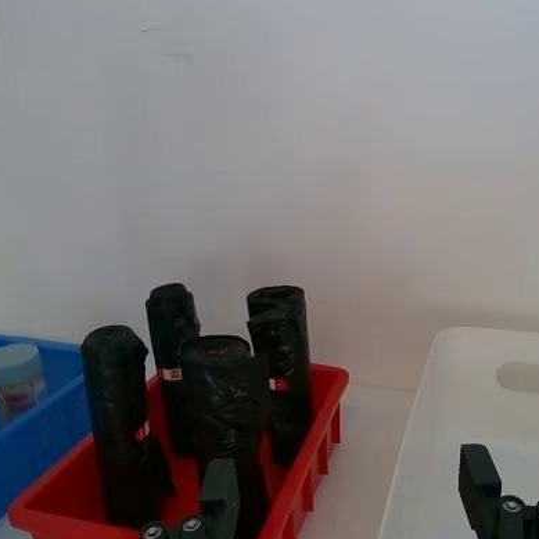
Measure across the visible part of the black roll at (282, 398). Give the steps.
Physical size ≈ 15.7 cm
Endpoints: (274, 287), (288, 464)
Size in pixels = sqrt((288 - 274)^2 + (464 - 287)^2) = 178 px
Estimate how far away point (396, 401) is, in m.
0.595
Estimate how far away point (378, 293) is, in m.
0.581
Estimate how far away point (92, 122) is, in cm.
60.1
